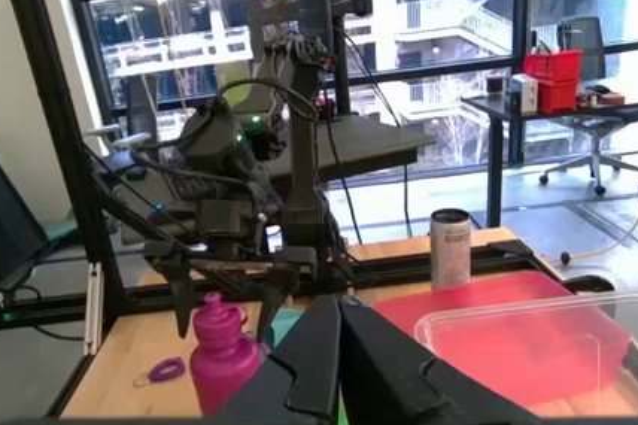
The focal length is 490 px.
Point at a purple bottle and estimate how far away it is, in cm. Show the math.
Position in the image: (225, 355)
Opposite edges: (190, 359), (253, 342)
Span in the image = √((253 − 190)² + (359 − 342)²) = 65 px
Physical span ≈ 6.3 cm
Depth = focal length × physical span ÷ span in the image = 490 × 6.3 ÷ 65 = 47.5 cm
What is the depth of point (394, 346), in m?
0.078
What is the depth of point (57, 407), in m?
0.649
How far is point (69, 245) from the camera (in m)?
3.405
